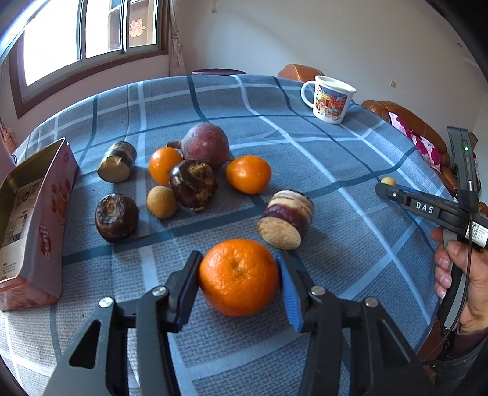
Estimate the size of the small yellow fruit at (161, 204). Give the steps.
Real size ≈ 2.8 cm
Opposite edges: (154, 186), (168, 218)
Size in pixels = √((168 - 154)² + (218 - 186)²) = 35 px
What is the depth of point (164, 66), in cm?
158.8
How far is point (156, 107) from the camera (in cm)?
29.7
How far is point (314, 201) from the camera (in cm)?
18.1
